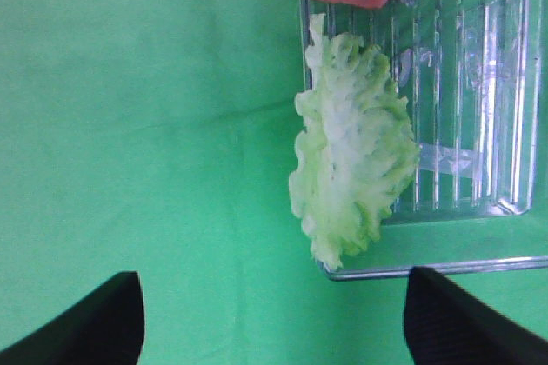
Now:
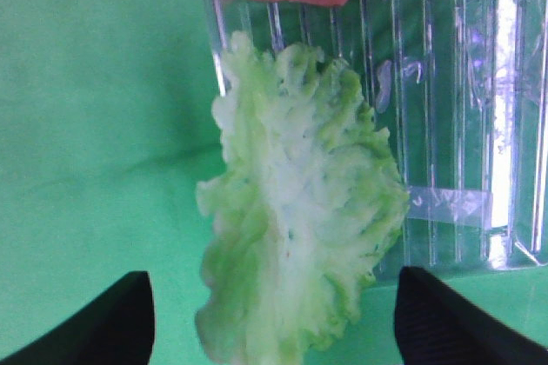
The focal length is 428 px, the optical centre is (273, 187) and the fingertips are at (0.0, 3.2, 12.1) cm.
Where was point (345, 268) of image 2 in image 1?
[370, 200]
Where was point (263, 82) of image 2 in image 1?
[323, 56]
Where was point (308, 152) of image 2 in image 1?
[348, 110]
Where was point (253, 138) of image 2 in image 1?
[318, 91]
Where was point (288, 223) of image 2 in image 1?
[333, 158]
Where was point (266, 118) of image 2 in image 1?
[324, 80]
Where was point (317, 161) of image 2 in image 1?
[355, 117]
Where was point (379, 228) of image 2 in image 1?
[396, 174]
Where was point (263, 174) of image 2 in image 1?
[321, 116]
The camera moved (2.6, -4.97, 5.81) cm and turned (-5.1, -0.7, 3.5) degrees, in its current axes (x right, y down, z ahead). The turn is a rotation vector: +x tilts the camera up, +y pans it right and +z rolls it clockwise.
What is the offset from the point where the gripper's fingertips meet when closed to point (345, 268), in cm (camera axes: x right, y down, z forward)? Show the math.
In image 1: (370, 200)
Lens distortion: small
Corrected for the turn = (370, 200) rotated by (5.1, 0.7, -3.5) degrees = (375, 156)
Disparity in y = 156 − 268 = -112 px
Pixels from centre = 156 − 187 = -31 px
Depth = (focal length × move down − pixels from centre × move ahead) / disparity = (428 × (-4.97) − (-31) × 5.81) / (-112) = (-2127.16 − (-180.11)) / (-112) = -1947.05 / (-112) = 17.4 cm
Right of the camera = (x − centre x) × depth / focal length = (345 − 273) × 17.4 / 428 = 2.9 cm
Down from the camera = (y − centre y) × depth / focal length = (268 − 187) × 17.4 / 428 = 3.3 cm
From the fingertips = (right, down, depth) − fingertips = (2.9, 3.3, 17.4) − (0.0, 3.2, 12.1) = (2.9, 0.1, 5.3) cm
Is that point where the fingertips would close? no
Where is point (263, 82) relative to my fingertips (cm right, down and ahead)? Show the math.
In image 1: (323, 56)
Lens distortion: small
Corrected for the turn = (323, 56) rotated by (5.1, 0.7, -3.5) degrees = (320, 10)
Disparity in y = 10 − 82 = -72 px
Pixels from centre = 10 − 187 = -177 px
Depth = (focal length × move down − pixels from centre × move ahead) / disparity = (428 × (-4.97) − (-177) × 5.81) / (-72) = (-2127.16 − (-1028.37)) / (-72) = -1098.79 / (-72) = 15.3 cm
Right of the camera = (x − centre x) × depth / focal length = (263 − 273) × 15.3 / 428 = -0.4 cm
Down from the camera = (y − centre y) × depth / focal length = (82 − 187) × 15.3 / 428 = -3.8 cm
From the fingertips = (right, down, depth) − fingertips = (-0.4, -3.8, 15.3) − (0.0, 3.2, 12.1) = (-0.4, -7.0, 3.2) cm
Is that point where the fingertips would close? no
